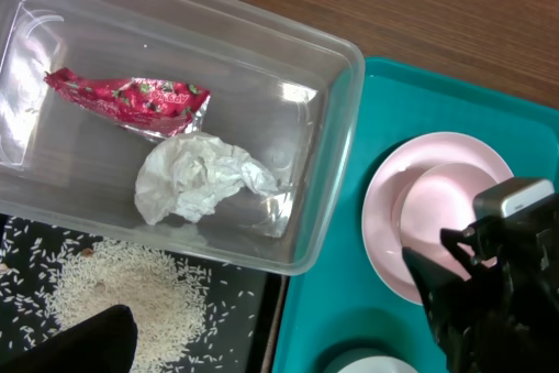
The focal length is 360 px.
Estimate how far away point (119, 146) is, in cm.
34.3
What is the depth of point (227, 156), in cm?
32.7
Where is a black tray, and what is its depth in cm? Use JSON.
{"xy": [238, 341], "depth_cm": 36.7}
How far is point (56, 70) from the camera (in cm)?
31.0
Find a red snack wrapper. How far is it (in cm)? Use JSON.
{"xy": [154, 106], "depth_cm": 32.6}
